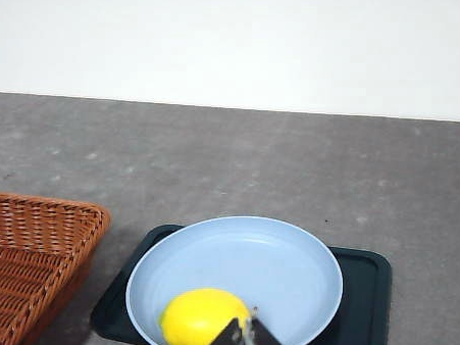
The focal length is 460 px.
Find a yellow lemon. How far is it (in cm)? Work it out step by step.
Location: (193, 318)
Endpoints: (166, 340), (233, 295)
Size in pixels = sqrt((233 - 166)**2 + (340 - 295)**2) = 81 px
True size ~ 6.4 cm
Distance from the camera = focal length * true size / size in pixels = 460 * 6.4 / 81 = 36.3 cm
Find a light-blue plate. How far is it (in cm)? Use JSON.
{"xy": [266, 260], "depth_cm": 47.2}
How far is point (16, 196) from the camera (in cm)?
49.1
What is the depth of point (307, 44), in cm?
70.2
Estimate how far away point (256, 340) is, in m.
0.112
